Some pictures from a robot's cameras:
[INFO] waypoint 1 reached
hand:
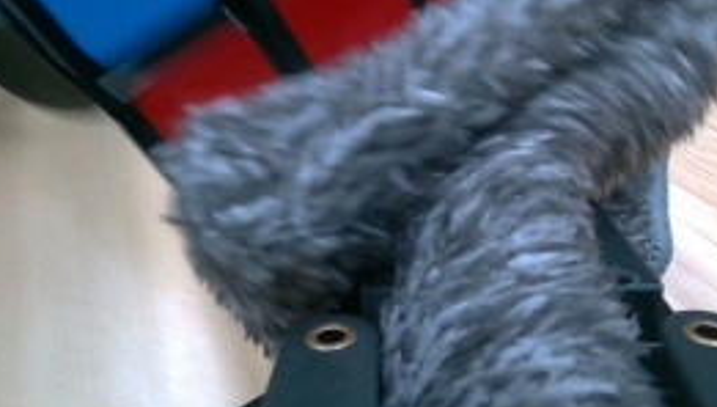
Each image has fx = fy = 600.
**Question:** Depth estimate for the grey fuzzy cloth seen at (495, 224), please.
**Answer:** approximately 8 cm

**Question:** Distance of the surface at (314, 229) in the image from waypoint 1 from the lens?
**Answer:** approximately 9 cm

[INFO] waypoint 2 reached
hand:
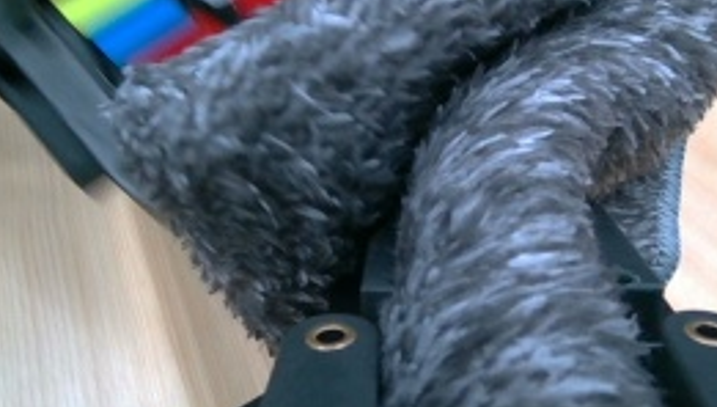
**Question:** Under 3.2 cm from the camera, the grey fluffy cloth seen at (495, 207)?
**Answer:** no

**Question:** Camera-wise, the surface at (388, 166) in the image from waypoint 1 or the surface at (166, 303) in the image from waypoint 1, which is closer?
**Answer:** the surface at (388, 166) in the image from waypoint 1

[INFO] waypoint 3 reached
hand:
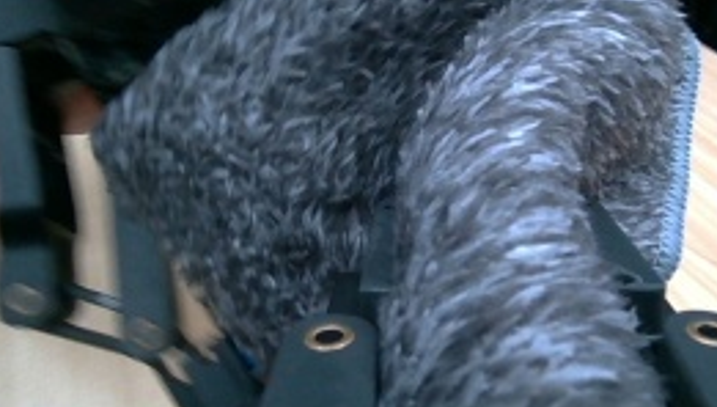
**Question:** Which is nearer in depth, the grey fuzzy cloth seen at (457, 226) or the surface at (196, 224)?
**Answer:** the grey fuzzy cloth seen at (457, 226)

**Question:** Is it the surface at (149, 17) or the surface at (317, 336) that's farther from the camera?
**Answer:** the surface at (149, 17)

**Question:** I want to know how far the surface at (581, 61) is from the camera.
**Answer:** approximately 9 cm

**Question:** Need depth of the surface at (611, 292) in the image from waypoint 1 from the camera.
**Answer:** approximately 7 cm

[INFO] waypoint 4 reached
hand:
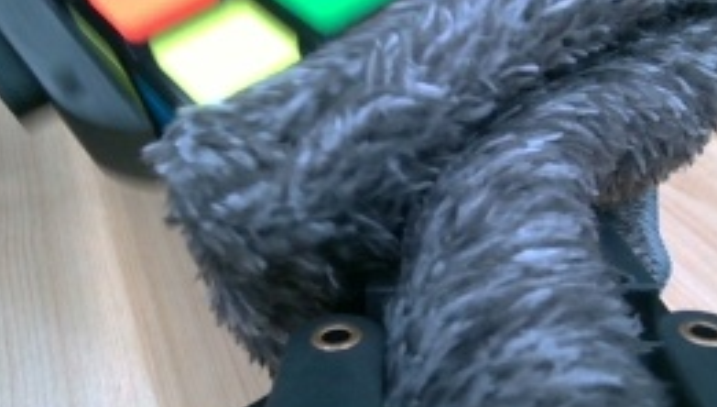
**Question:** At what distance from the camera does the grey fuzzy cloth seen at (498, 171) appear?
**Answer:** approximately 8 cm

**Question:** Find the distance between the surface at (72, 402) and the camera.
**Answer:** approximately 22 cm

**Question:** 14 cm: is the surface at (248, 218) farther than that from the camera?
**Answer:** no

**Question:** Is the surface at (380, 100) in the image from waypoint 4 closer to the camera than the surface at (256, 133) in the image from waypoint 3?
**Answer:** yes

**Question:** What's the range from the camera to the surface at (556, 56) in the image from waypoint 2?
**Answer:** approximately 9 cm

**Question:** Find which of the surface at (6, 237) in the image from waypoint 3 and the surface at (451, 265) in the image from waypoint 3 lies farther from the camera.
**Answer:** the surface at (6, 237) in the image from waypoint 3

